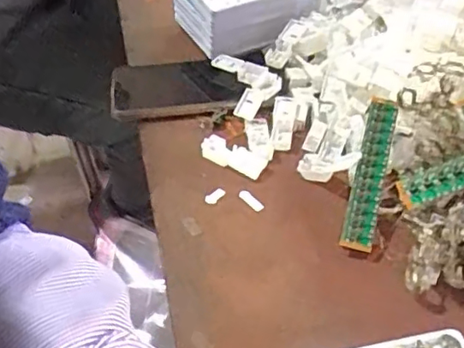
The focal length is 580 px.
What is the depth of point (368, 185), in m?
0.43
